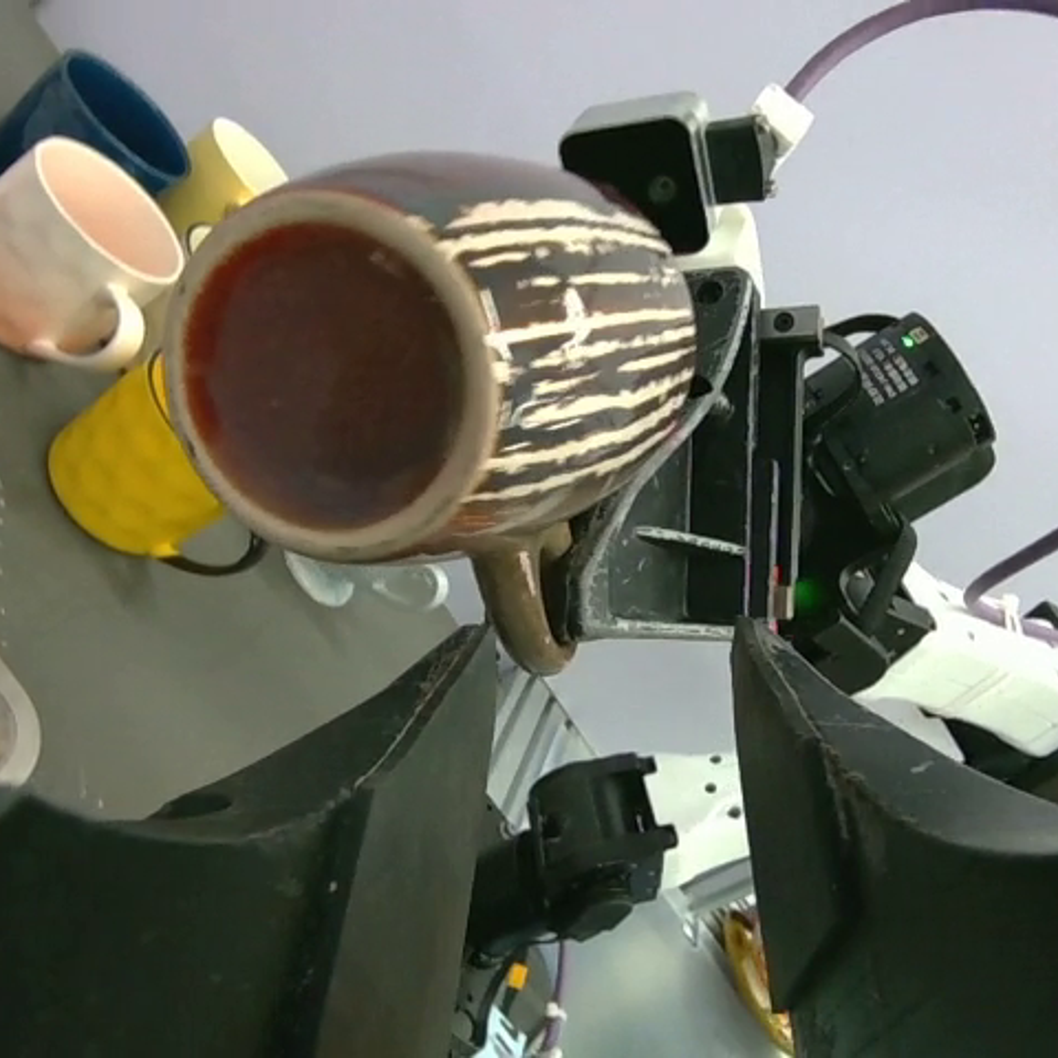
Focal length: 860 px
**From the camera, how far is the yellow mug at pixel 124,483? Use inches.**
approximately 16.9 inches

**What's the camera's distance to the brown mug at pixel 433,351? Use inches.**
approximately 3.9 inches

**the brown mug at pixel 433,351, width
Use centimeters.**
approximately 6.3 centimeters

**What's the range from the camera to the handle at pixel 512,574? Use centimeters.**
approximately 14.8 centimeters

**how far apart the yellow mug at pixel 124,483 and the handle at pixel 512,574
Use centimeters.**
approximately 36.3 centimeters

